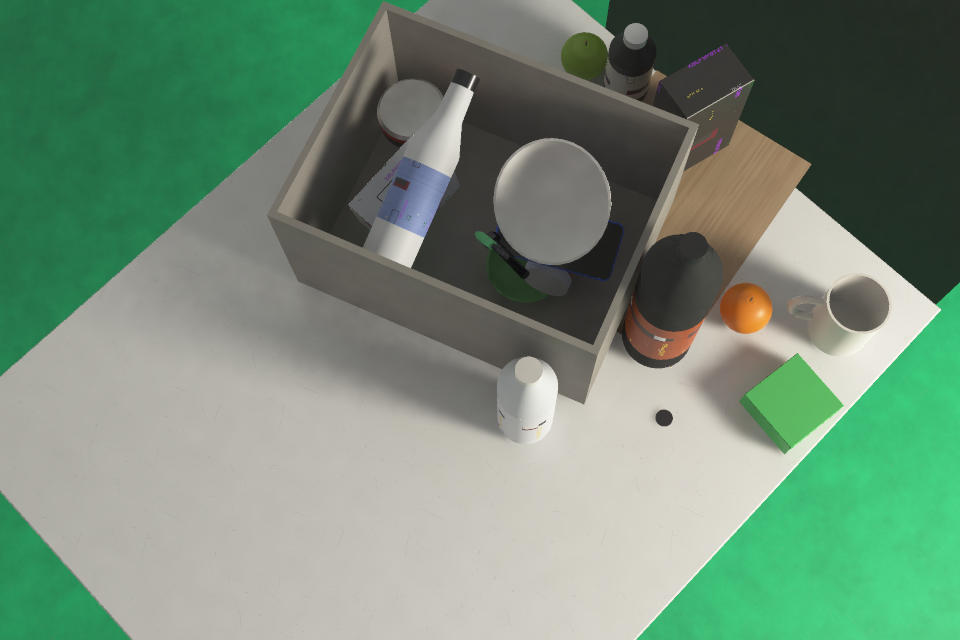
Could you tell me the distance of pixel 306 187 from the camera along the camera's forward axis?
4.681ft

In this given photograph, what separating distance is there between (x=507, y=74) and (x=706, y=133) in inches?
10.49

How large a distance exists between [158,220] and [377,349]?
101.7 centimetres

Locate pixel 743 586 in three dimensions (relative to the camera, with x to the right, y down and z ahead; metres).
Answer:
(0.467, 0.473, 2.162)

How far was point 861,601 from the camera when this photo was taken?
2151mm

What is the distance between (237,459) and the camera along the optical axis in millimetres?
1503

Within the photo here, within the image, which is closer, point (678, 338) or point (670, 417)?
point (678, 338)

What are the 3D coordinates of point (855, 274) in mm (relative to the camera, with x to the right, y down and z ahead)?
(450, -54, 1460)

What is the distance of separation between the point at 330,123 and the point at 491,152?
0.914 ft

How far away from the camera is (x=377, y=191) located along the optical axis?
4.728 ft

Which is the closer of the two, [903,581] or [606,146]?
[606,146]

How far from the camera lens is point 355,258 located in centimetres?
136.7

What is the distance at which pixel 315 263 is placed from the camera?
145.8 centimetres

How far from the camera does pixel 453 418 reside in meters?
1.51

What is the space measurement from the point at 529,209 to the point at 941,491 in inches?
46.12

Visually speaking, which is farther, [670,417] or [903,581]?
[903,581]

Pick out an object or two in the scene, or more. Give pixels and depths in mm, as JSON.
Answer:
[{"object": "can", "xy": [407, 108], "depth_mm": 1491}, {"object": "bottle", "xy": [526, 399], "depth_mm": 1337}]

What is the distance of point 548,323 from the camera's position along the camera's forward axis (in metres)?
1.55
